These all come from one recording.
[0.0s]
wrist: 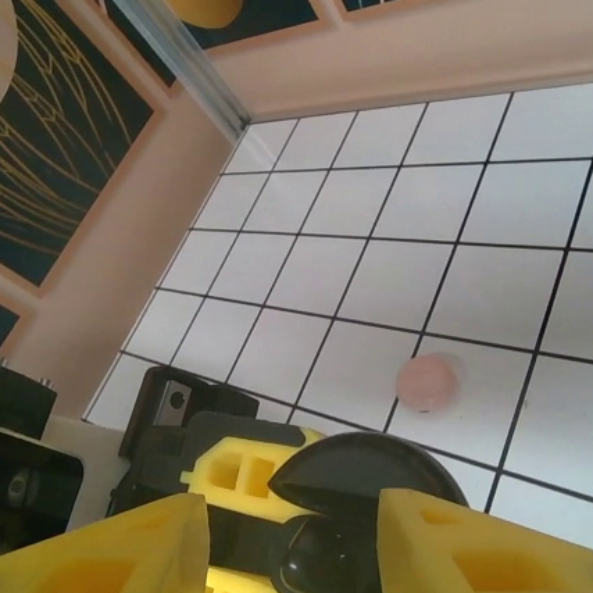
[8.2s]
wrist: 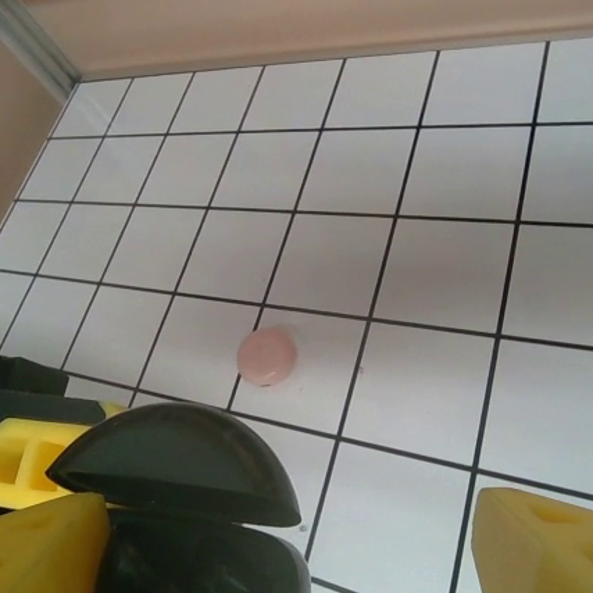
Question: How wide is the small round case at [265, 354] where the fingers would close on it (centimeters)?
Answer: 5.1

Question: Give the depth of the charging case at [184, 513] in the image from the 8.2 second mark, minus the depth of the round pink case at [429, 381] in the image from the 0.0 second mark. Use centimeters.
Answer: -36.0

